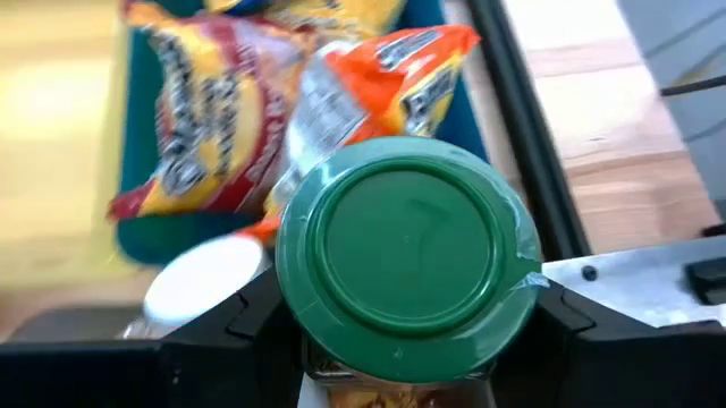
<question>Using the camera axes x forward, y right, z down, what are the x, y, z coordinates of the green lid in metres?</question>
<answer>(0.064, 0.008, 0.008)</answer>
